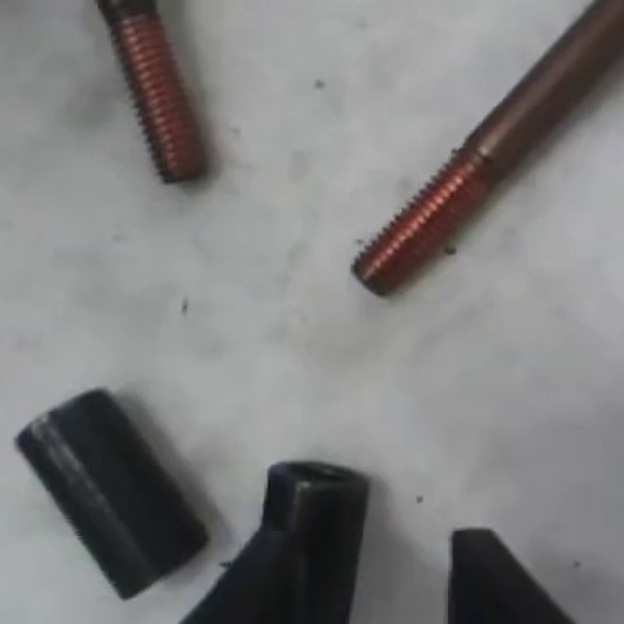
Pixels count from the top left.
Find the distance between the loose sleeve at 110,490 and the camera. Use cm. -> The camera is 13.7 cm from the loose sleeve at 110,490.
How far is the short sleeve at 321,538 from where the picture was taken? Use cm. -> I'd say 13.6 cm.
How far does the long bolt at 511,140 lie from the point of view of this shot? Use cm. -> It's roughly 13.5 cm from the lens.
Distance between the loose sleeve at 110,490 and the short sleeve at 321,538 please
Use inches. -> Best guess: 1.4 in.
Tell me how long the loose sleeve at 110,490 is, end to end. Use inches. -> 1.3 in.
